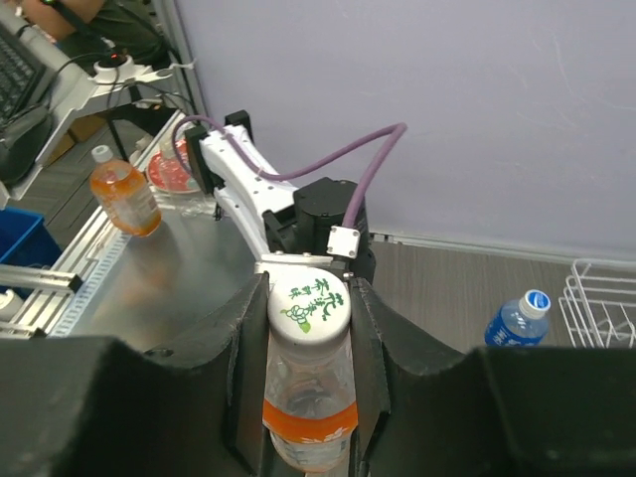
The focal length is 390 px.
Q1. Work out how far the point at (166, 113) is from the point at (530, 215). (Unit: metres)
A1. Around 1.080 m, point to point.

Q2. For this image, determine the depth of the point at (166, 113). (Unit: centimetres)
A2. Roughly 123.6 cm from the viewpoint.

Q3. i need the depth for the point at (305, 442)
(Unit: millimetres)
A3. Roughly 176 mm.

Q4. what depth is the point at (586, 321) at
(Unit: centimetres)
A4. I'd say 66.9 cm.

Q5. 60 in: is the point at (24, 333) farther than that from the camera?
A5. No

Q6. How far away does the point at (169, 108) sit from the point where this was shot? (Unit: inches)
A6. It's roughly 47.7 in from the lens.

